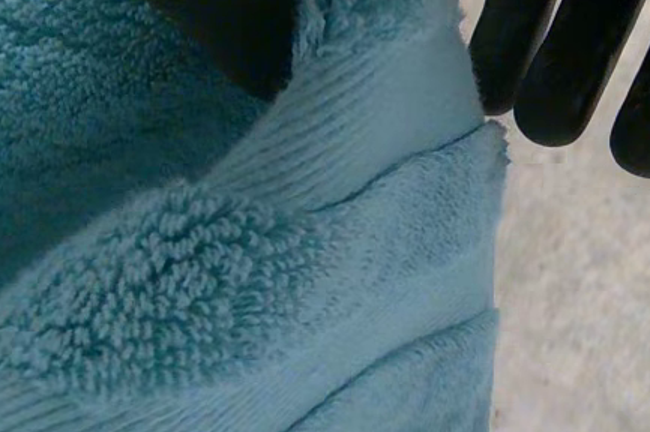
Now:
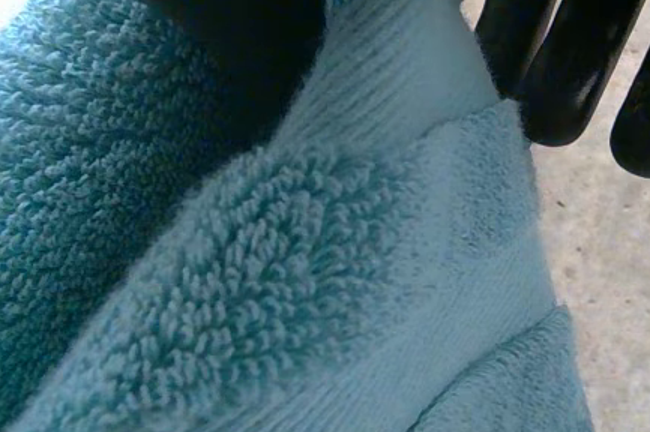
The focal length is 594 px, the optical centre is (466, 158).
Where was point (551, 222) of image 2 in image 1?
hidden
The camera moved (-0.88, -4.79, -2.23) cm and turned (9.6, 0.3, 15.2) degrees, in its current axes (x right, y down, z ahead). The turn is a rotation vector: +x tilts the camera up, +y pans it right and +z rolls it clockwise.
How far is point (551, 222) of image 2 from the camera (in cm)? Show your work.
Match in image 1: hidden, so can't triangulate
Depth ≈ 69.4 cm
